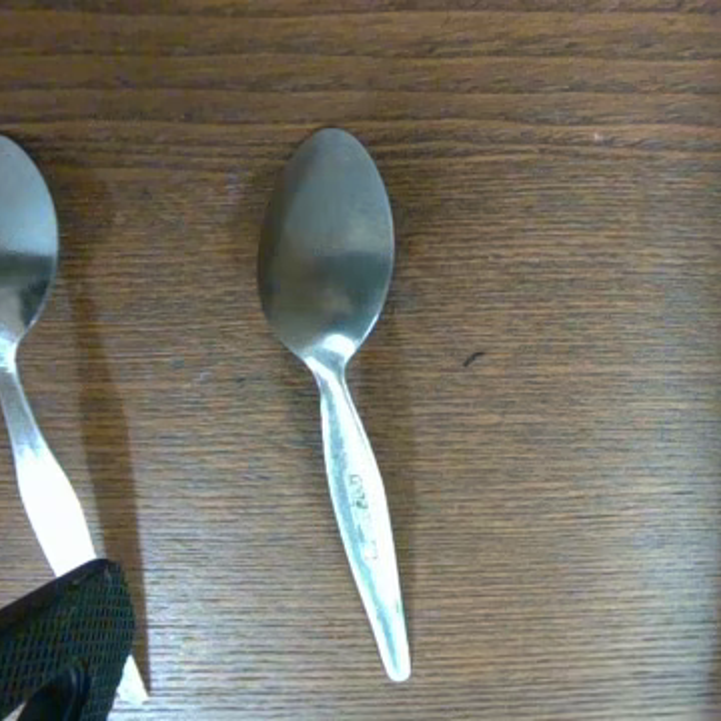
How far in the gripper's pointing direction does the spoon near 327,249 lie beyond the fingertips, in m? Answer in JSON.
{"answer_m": 0.049}
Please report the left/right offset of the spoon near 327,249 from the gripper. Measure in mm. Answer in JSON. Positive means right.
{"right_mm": -21}
